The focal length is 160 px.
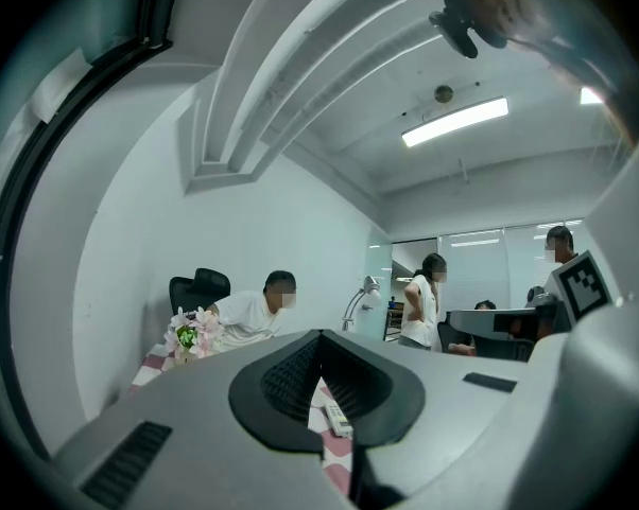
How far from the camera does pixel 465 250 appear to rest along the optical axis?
2.022m

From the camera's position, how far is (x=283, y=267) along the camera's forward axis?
5.135ft

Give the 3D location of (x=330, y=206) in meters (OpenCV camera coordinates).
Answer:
(0.148, -0.652, 2.079)

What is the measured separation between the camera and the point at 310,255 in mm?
1794

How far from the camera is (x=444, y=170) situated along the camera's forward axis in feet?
7.370

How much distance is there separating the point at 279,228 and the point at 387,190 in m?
2.562

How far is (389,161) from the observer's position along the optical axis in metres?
2.465

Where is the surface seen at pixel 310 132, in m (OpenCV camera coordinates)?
(-0.140, -1.881, 2.090)

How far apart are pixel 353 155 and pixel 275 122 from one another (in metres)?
1.420

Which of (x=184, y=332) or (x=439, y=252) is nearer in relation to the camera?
(x=184, y=332)

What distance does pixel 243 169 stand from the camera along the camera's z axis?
1.347 meters

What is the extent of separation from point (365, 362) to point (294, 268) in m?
1.605

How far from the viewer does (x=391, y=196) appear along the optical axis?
10.569ft

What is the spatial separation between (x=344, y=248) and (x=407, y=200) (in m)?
1.912

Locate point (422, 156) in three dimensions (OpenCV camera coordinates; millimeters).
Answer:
(1725, -1650, 2147)

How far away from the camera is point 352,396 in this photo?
0.224 feet

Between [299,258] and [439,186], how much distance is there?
115.14 inches

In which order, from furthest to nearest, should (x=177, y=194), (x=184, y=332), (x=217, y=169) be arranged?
(x=217, y=169), (x=177, y=194), (x=184, y=332)

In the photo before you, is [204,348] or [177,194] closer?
[204,348]

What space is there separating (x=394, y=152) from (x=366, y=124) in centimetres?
78.2

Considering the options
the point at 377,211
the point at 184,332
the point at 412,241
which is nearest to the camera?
the point at 184,332

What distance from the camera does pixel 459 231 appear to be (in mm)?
2128

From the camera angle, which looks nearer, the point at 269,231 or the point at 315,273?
the point at 269,231
